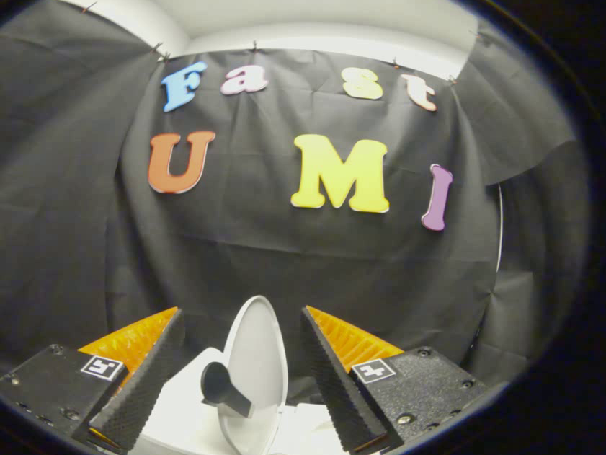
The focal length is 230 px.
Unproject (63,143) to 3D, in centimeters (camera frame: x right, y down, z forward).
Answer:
(-85.0, -36.4, 43.6)

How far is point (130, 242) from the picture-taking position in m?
0.881

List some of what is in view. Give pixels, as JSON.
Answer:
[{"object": "dark handle", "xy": [220, 389]}, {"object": "white ceiling", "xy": [300, 8]}, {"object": "small white toilet", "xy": [181, 422]}]

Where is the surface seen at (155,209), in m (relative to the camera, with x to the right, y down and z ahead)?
(-0.661, -0.092, 0.895)

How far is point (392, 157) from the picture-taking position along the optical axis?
90.3 centimetres

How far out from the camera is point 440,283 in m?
0.892

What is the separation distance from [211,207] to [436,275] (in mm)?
1055

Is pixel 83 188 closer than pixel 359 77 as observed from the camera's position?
Yes

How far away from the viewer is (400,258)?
906 millimetres

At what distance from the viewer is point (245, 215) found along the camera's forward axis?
0.922 metres

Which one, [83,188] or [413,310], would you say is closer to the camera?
[83,188]

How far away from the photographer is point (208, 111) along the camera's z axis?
2.993ft

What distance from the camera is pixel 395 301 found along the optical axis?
0.905m

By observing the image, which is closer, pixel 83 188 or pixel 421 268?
pixel 83 188

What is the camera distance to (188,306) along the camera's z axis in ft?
3.007

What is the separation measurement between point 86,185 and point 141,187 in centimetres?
27.5

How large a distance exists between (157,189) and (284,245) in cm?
64.1

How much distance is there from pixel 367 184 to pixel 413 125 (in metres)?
0.435
